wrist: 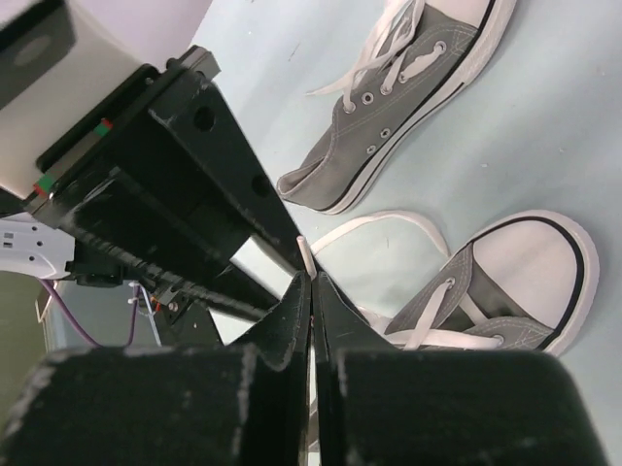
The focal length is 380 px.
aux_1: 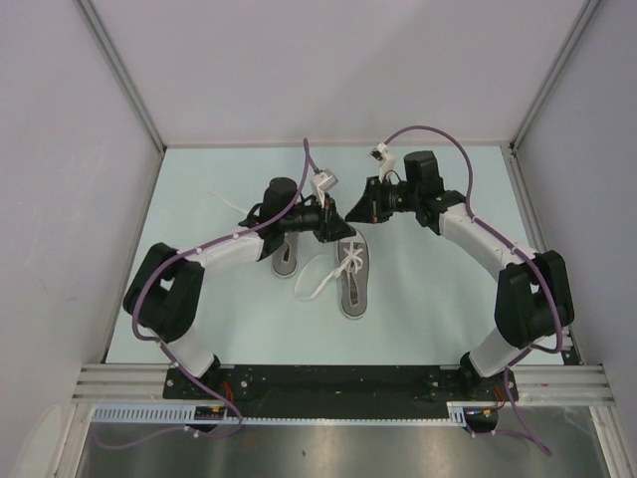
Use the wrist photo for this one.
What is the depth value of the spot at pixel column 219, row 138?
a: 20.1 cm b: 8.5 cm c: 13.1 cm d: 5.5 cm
c
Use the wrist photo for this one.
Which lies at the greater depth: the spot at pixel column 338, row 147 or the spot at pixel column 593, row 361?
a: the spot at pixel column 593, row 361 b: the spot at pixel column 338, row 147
b
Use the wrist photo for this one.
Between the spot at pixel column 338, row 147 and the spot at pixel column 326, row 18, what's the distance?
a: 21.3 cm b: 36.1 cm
a
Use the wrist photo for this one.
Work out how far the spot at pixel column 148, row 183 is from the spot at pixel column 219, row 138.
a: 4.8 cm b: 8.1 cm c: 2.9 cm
c
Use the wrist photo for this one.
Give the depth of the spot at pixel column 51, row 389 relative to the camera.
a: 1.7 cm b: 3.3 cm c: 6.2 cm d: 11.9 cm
b
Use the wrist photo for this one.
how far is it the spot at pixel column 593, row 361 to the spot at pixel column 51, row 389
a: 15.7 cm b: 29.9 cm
b
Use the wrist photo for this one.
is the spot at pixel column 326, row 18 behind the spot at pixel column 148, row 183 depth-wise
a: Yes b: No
a
